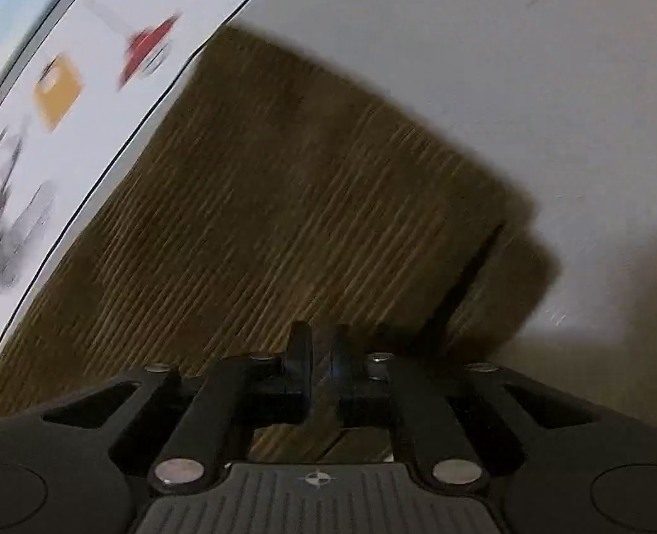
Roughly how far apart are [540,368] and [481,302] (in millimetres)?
42

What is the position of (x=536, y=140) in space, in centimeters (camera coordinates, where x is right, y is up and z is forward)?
(10.5, 6.2, 21.3)

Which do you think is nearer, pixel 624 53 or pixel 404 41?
pixel 624 53

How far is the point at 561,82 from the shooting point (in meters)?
0.212

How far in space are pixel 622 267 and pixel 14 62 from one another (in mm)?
728

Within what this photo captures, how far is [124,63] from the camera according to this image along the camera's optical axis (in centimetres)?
37.2

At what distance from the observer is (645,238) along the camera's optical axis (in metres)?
0.183

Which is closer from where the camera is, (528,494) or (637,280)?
(528,494)

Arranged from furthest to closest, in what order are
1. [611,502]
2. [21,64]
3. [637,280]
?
[21,64] > [637,280] > [611,502]

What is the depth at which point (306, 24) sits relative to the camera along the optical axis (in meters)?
0.289

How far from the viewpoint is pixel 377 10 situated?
26.8 centimetres

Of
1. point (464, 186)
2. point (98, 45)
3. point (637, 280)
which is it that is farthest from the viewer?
point (98, 45)

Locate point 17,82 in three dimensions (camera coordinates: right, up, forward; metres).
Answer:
(-0.409, 0.232, 0.483)

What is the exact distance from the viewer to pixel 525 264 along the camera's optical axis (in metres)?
0.205

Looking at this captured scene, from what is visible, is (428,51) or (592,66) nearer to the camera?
(592,66)

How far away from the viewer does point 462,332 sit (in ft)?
0.691

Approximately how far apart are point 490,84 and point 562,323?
130 mm

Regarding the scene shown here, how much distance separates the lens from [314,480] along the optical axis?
0.061 m

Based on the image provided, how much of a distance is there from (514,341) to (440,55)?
161 millimetres

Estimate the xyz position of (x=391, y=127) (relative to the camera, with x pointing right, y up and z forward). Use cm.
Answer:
(3.4, 7.5, 24.5)

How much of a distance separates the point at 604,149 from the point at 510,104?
55 mm

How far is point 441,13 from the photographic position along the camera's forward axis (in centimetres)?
24.8

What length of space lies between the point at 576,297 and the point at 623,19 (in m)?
0.162
